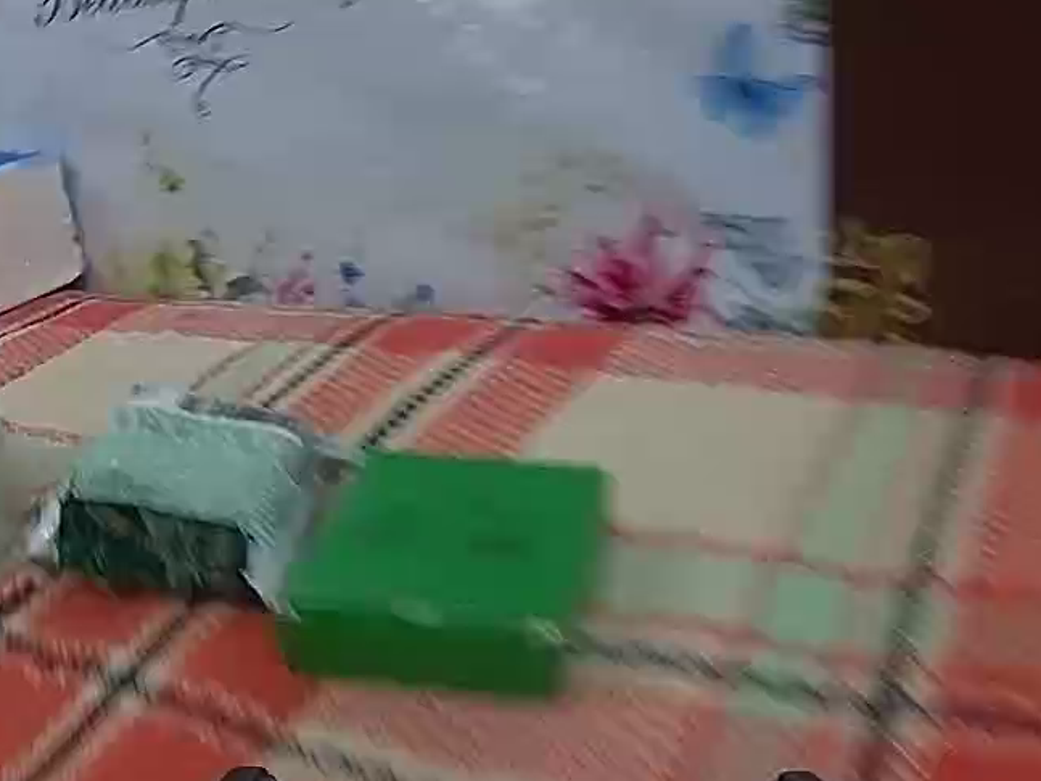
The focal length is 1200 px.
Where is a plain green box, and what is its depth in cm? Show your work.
Pixel: (443, 572)
Opposite edges: (305, 555), (593, 585)
Span in pixels = sqrt((593 - 305)^2 + (585 - 555)^2) = 290 px
True span: about 6.0 cm
Depth = focal length * true span / span in pixels = 1200 * 6.0 / 290 = 24.8 cm
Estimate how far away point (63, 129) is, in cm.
46.4
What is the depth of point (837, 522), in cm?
27.5
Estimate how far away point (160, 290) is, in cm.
48.6
